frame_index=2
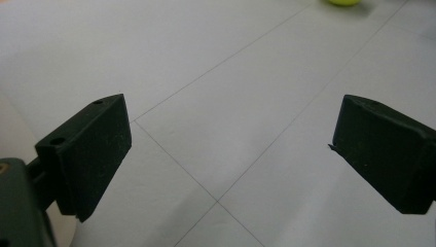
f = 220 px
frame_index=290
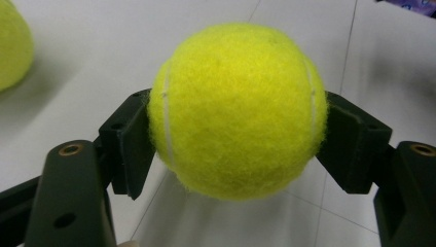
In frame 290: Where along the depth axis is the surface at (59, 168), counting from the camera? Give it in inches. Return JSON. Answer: {"value_in": 2.5}
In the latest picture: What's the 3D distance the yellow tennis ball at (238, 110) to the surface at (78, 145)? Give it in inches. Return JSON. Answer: {"value_in": 2.1}
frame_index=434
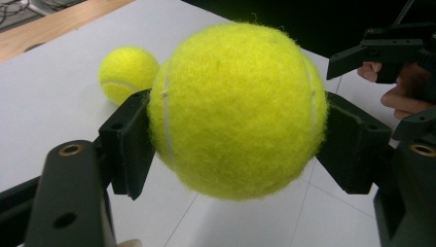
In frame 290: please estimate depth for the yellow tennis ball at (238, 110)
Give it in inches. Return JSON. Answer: {"value_in": 2.6}
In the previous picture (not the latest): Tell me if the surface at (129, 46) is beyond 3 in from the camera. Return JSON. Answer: {"value": true}
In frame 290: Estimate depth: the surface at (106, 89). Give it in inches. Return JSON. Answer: {"value_in": 5.8}
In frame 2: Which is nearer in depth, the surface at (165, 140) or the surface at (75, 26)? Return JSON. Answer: {"value": "surface at (165, 140)"}
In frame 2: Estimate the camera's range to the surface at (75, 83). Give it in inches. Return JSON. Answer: {"value_in": 7.9}
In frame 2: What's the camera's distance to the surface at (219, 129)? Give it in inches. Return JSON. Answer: {"value_in": 6.7}
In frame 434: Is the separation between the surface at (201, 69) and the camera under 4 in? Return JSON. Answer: {"value": true}
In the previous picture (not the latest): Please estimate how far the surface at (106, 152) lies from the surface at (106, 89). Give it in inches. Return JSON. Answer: {"value_in": 3.4}
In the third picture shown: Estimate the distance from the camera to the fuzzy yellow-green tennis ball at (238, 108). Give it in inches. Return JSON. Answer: {"value_in": 2.8}
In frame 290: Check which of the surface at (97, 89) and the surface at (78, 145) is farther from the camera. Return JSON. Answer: {"value": "surface at (97, 89)"}
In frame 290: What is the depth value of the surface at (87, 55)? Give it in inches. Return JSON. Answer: {"value_in": 6.2}
